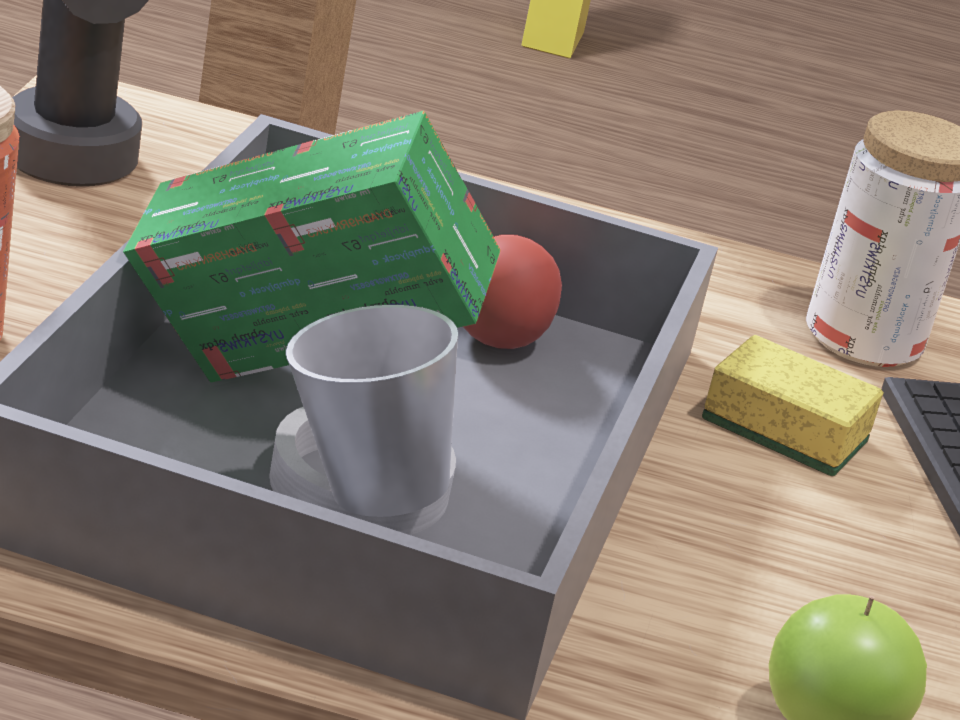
Figure out whether the jar at (890, 241) or the cup at (380, 418) is nearer the camera. -> The cup
Depth reading at pixel (290, 687)? [centimetres] -> 103.6 centimetres
how far between the sponge at (792, 404) and the cup at (380, 418)
[centimetres] -> 31.2 centimetres
Does the box at (312, 242) fall at a range of less than 290 centimetres from the camera? Write 1 for yes and 0 for no. -> 1
What distance separates pixel (45, 542) from the camera? [centimetres] -> 107.9 centimetres
Is the gap between the camera and the sponge at (792, 404) smaller than 70 centimetres? Write 1 for yes and 0 for no. -> 0
